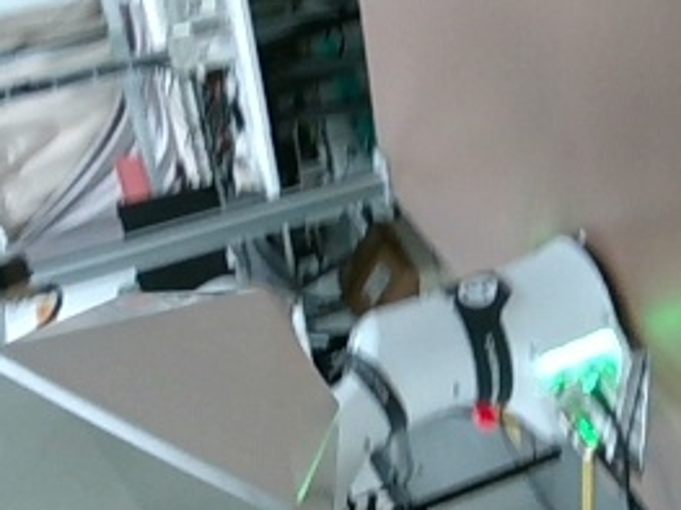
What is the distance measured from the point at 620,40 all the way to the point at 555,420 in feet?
1.31

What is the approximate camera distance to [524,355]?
3.188 feet

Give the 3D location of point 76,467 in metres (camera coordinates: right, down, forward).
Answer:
(-0.056, 0.045, 0.214)

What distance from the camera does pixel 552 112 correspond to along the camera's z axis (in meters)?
1.00

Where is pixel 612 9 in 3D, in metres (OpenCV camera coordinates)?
(0.228, -0.206, 0.828)

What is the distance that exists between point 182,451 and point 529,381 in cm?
86.7

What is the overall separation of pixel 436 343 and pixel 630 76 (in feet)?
1.01

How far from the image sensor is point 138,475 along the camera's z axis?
22.7 cm

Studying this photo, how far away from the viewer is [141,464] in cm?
22.8

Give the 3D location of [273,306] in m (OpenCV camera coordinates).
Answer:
(-0.013, 0.010, 0.202)

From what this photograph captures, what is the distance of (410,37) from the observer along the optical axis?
4.529ft

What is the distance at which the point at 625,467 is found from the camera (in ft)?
3.39

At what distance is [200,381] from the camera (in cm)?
16.3

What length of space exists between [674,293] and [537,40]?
0.962 feet

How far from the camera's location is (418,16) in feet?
4.36

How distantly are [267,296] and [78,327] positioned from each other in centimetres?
4.5

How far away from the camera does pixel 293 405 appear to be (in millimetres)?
169
